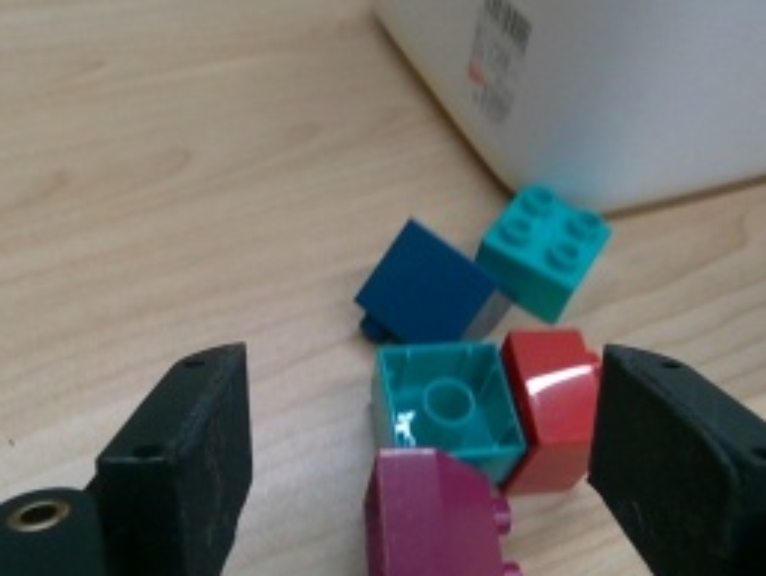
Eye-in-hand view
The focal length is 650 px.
width (the blue brick @ x=544, y=241): 3.0 cm.
the blue brick @ x=544, y=241 z-depth: 19.6 cm.
